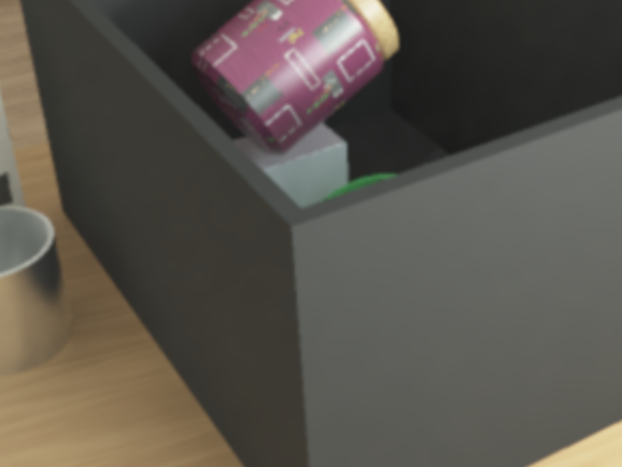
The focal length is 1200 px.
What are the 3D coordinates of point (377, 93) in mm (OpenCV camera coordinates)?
(57, -118, 1005)

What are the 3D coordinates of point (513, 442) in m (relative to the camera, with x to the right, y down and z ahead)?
(0.112, 0.115, 0.662)

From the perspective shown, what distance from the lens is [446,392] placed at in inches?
24.05

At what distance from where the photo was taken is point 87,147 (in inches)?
30.87

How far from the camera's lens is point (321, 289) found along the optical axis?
53.1cm

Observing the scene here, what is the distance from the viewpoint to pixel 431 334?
58.3 centimetres

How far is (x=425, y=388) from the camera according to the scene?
1.970 ft

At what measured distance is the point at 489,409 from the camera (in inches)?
25.05

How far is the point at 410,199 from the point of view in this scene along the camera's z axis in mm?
530

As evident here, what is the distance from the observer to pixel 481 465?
65.8 centimetres

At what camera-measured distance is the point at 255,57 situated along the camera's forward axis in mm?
738
